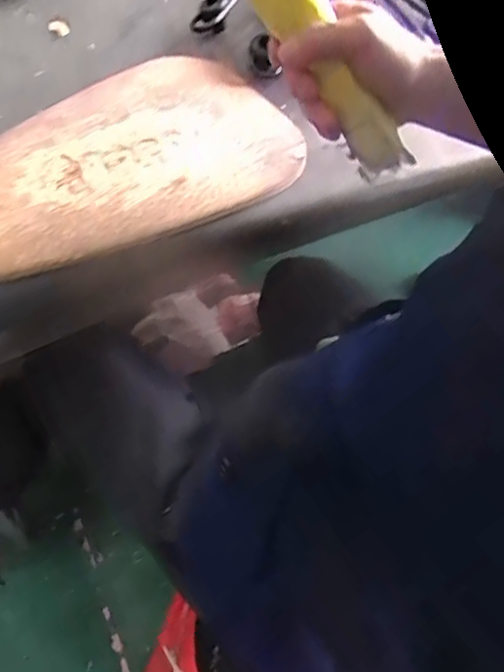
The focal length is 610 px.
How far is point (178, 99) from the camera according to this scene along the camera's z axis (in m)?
0.609

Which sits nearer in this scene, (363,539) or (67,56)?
(363,539)

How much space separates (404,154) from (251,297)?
2.772 feet

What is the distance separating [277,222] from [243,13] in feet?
0.911

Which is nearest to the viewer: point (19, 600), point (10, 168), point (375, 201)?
point (10, 168)

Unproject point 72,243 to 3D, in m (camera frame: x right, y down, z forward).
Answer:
(-0.148, -0.075, 0.493)

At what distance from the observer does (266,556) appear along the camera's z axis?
407 mm

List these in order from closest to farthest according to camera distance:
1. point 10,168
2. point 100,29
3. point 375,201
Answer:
point 10,168 → point 375,201 → point 100,29

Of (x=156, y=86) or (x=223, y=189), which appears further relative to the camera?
(x=156, y=86)

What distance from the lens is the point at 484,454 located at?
0.404 meters

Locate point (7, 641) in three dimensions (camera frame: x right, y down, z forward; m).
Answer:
(-0.415, 0.517, 0.978)

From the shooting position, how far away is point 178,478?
50.8 cm

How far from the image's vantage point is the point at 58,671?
3.167 feet

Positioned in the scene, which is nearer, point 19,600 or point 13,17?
point 13,17

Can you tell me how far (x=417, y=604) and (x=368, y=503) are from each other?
0.219 ft

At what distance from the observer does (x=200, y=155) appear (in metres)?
0.571

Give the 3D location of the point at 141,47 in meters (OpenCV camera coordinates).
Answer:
(-0.127, -0.327, 0.701)

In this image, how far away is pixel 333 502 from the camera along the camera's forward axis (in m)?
0.406

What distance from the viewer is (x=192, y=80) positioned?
0.626 metres

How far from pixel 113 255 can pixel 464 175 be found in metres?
0.355

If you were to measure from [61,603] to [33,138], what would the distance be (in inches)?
32.20

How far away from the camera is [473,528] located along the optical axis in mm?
385

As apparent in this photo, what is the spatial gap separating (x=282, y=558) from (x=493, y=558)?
0.130 meters
